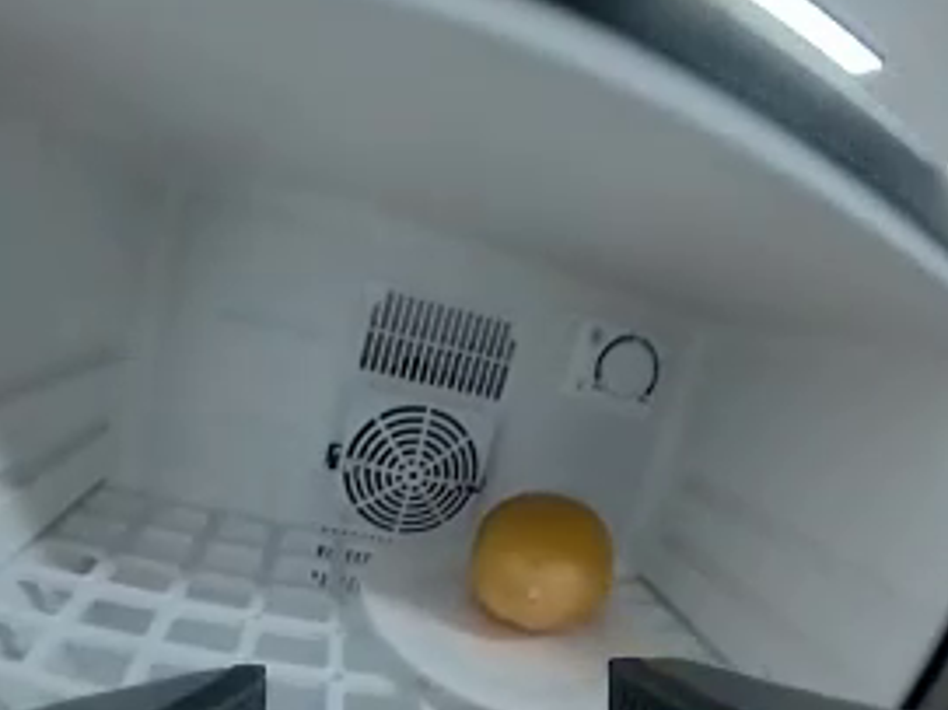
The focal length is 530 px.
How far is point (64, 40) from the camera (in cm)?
8.8
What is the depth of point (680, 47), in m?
0.082
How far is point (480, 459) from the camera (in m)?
0.306
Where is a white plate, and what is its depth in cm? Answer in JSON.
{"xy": [467, 662], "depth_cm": 20.8}
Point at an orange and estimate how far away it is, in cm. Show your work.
Position in the image: (536, 564)
Endpoints: (542, 494), (542, 634)
Apparent span = 634 - 494 = 140 px
True span ≈ 6.5 cm
Distance from the camera = focal length · true span / apparent span = 530 · 6.5 / 140 = 24.6 cm
